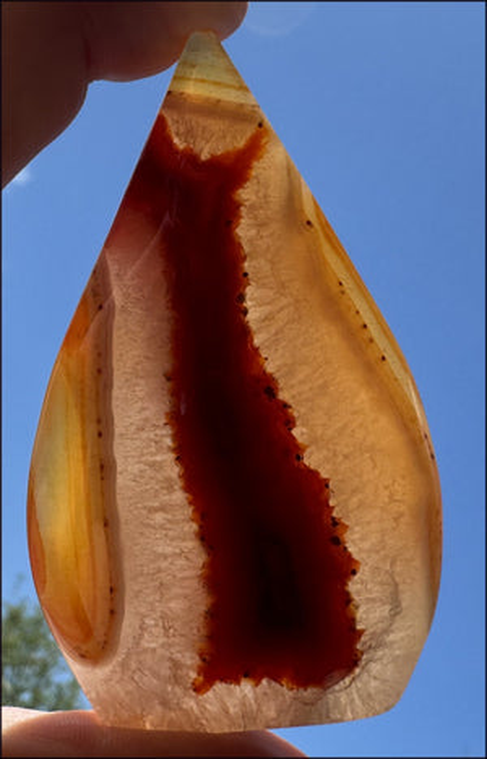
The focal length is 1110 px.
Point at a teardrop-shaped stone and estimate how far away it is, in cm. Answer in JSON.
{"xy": [232, 446], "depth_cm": 11.9}
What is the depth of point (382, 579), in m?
0.12
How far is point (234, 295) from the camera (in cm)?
12.0
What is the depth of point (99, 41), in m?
0.12
